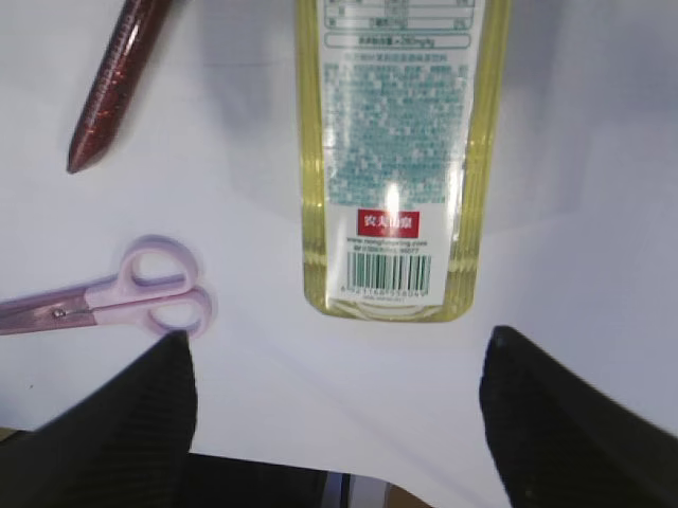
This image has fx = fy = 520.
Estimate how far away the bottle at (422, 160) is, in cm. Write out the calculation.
Physical size ~ 5.5 cm
Edges: (301, 160), (489, 160)
Size in pixels = 489 - 301 = 188 px
Depth = focal length * physical size / size in pixels = 520 * 5.5 / 188 = 15.2 cm
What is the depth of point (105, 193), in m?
0.228
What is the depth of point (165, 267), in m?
0.240
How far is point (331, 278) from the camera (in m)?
0.164
